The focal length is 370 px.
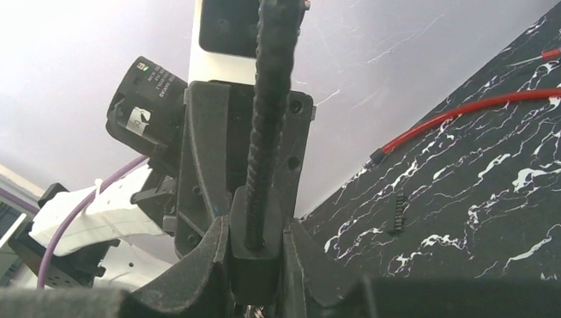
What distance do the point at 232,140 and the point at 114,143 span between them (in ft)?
1.98

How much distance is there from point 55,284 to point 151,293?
48.1 centimetres

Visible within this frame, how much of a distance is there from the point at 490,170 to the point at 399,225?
0.511 ft

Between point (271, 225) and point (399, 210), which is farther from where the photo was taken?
point (399, 210)

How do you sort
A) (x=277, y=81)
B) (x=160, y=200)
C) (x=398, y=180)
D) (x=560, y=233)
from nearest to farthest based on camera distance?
1. (x=277, y=81)
2. (x=160, y=200)
3. (x=560, y=233)
4. (x=398, y=180)

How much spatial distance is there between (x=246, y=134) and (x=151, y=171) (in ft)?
0.57

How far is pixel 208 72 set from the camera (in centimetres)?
21.7

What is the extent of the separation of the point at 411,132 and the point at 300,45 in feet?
0.87

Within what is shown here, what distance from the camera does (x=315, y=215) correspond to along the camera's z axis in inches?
30.93

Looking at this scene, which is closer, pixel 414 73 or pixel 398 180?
pixel 398 180

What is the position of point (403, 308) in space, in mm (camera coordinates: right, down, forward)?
(12, 15, 37)

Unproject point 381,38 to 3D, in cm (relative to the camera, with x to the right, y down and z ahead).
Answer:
(19.0, -22.7, 72.2)

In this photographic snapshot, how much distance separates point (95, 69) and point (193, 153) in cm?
57.6

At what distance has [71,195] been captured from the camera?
0.42 m

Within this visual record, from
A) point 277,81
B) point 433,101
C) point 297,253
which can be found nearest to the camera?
point 277,81

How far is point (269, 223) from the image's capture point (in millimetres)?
127

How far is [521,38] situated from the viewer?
691 millimetres

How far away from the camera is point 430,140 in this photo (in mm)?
687

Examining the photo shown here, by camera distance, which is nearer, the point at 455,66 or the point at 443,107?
the point at 443,107

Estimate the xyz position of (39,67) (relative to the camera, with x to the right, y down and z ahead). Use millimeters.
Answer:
(-428, -162, 645)

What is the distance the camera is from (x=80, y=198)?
407 mm

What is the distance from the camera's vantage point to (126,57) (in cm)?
66.2

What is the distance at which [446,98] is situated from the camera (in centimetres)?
72.9
